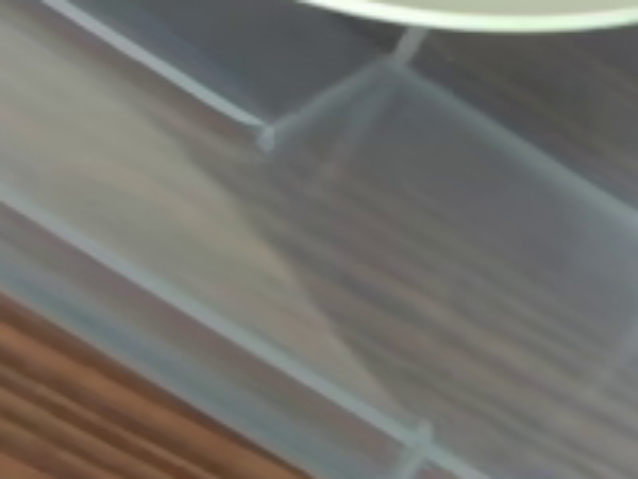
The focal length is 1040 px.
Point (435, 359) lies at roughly 0.222 m from the camera.
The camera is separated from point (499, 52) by 0.205 m.
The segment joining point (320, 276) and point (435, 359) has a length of 0.030 m.
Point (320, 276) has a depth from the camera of 0.220 m.
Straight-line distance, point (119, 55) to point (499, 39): 0.077 m.
